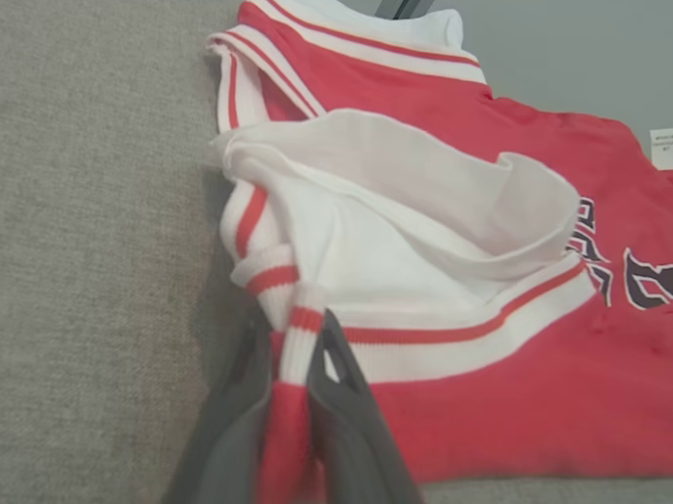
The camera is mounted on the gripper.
the spot at (x=369, y=454) depth from viewpoint: 67 mm
closer: the spot at (x=448, y=482) or the spot at (x=180, y=67): the spot at (x=448, y=482)
the spot at (x=262, y=18) depth value: 227 mm
viewer distance to the spot at (x=81, y=204): 129 mm
depth to the spot at (x=295, y=411): 78 mm
viewer distance to the spot at (x=439, y=160): 155 mm
measured distance the spot at (x=180, y=67) to the spot at (x=448, y=482): 176 mm
